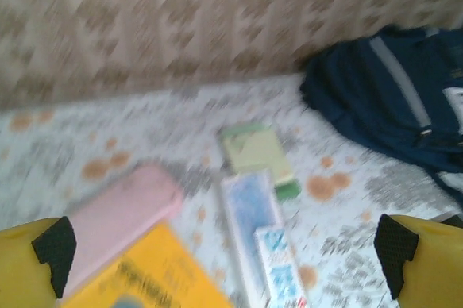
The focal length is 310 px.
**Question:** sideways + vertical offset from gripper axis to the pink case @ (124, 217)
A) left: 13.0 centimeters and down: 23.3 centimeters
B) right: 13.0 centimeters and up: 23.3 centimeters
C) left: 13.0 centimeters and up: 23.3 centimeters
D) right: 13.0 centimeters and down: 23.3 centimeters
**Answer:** A) left: 13.0 centimeters and down: 23.3 centimeters

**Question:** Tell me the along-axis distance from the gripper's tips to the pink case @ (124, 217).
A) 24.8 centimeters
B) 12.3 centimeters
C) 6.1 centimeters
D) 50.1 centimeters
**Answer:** A) 24.8 centimeters

